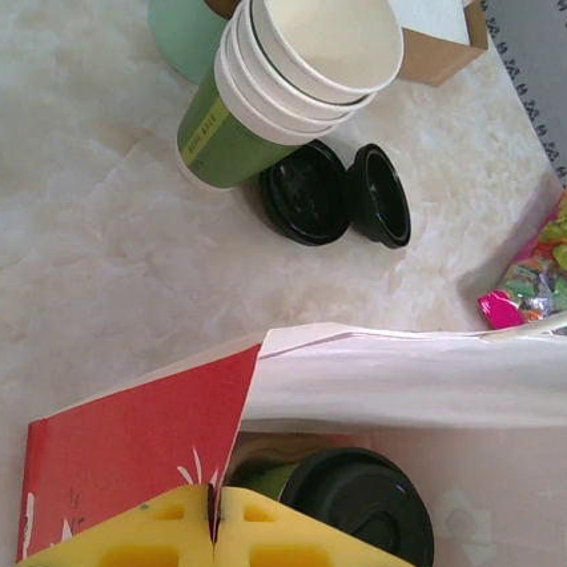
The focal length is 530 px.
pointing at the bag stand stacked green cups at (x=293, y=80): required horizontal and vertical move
right 39 mm, up 67 mm
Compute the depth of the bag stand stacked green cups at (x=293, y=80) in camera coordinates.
262 mm
